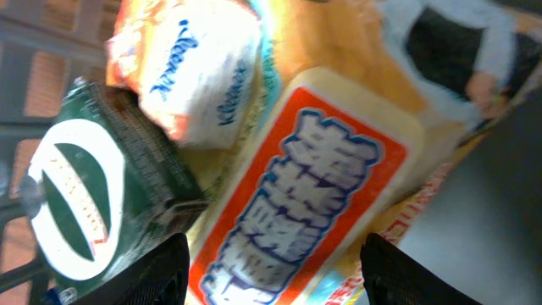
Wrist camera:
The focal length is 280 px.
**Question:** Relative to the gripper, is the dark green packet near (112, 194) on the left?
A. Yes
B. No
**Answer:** A. Yes

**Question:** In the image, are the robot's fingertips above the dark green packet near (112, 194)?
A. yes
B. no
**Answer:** B. no

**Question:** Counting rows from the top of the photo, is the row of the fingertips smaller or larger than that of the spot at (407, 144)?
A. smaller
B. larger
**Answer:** B. larger

